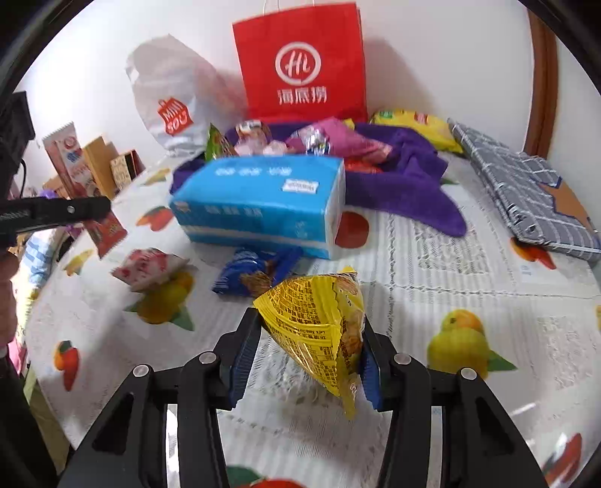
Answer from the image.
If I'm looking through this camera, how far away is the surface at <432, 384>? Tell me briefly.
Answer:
6.6 centimetres.
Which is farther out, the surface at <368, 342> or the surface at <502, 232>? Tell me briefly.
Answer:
The surface at <502, 232> lies farther out.
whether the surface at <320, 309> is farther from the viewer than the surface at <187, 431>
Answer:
yes
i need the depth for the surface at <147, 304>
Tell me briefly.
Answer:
That's 17.3 centimetres.
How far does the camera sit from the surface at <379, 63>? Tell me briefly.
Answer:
34.2 centimetres, roughly.
